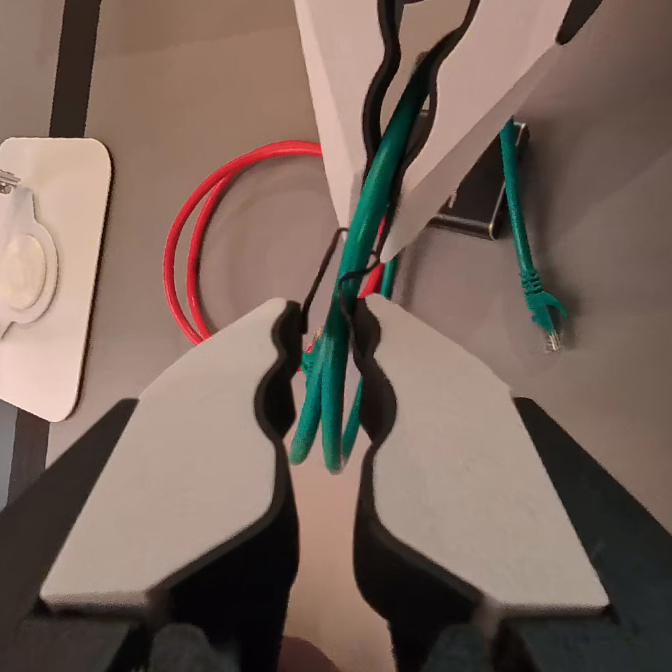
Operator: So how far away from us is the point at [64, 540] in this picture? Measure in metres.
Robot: 0.068
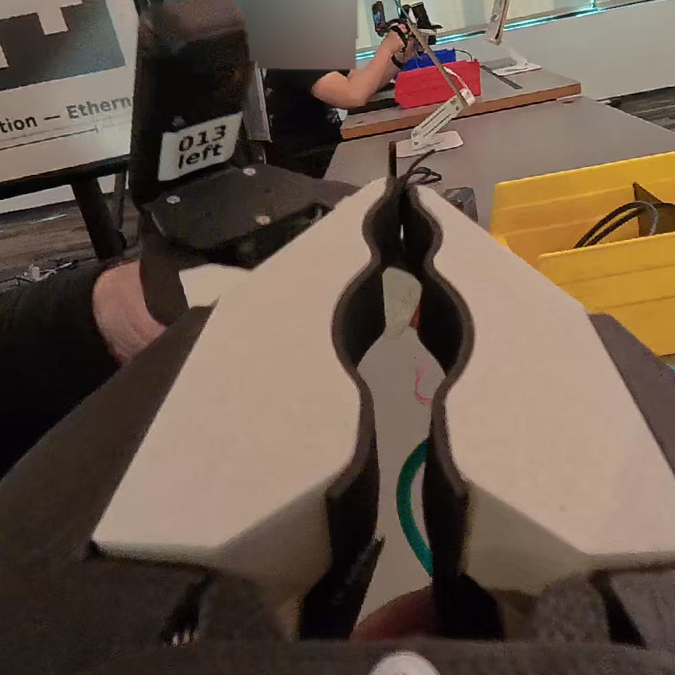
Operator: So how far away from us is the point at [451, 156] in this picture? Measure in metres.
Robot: 1.454
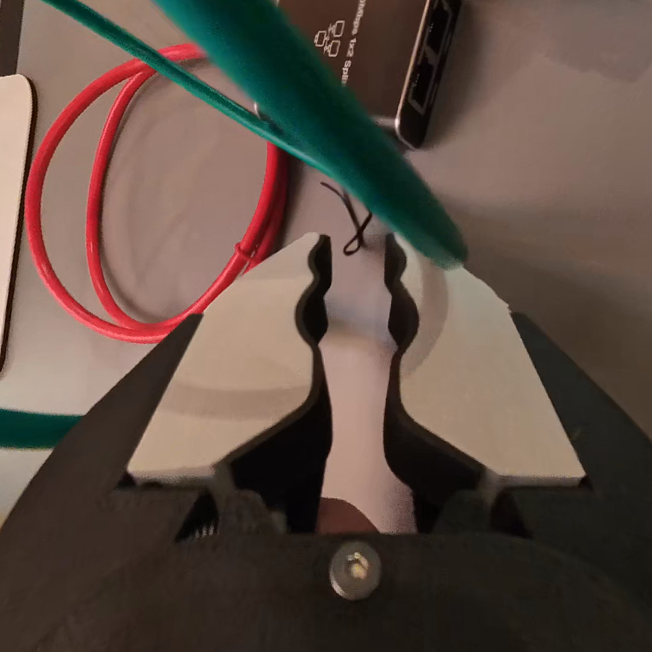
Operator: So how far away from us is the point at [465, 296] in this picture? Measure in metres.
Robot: 0.096
